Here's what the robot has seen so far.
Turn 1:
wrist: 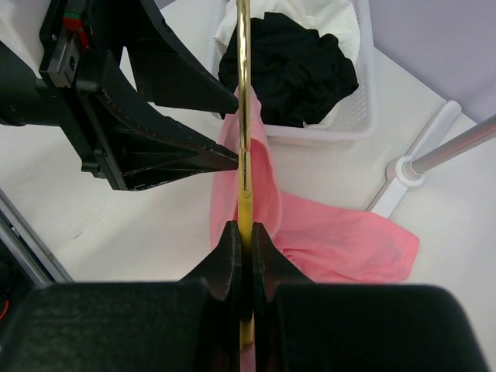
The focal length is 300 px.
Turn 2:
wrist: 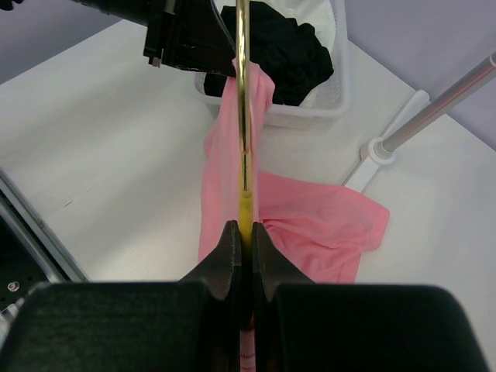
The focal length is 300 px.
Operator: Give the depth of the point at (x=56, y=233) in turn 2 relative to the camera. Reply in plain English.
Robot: Seen from the camera, the point at (x=56, y=233) in turn 2 lies at a depth of 46.7 cm.
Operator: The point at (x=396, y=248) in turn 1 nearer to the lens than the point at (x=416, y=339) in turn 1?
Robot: No.
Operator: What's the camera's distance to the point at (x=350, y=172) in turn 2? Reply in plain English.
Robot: The depth of the point at (x=350, y=172) in turn 2 is 55.7 cm.
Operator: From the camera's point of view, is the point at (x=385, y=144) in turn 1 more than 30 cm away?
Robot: Yes.
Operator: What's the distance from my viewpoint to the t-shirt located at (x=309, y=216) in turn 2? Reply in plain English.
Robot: From where the picture was taken, the t-shirt located at (x=309, y=216) in turn 2 is about 48.5 cm away.
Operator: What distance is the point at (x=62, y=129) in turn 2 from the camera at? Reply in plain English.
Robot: The photo places the point at (x=62, y=129) in turn 2 at a depth of 53.3 cm.
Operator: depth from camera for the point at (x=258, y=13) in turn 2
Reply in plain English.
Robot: The distance from the camera to the point at (x=258, y=13) in turn 2 is 47.8 cm.
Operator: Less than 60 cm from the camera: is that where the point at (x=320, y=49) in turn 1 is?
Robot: Yes.
